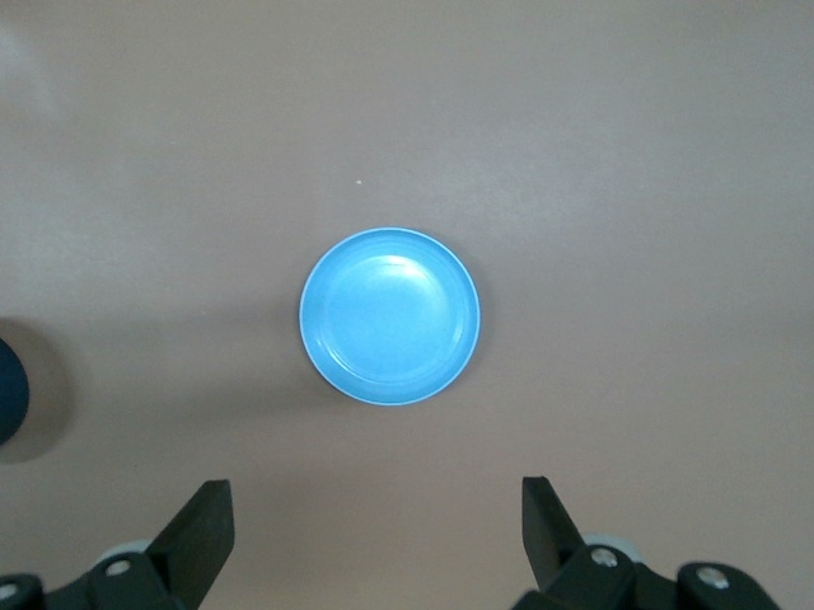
Query: how wide the blue plate @ (388, 305) is?
Result: roughly 7.8 inches
Query: Find the depth of the blue plate @ (388, 305).
Result: roughly 21.8 inches
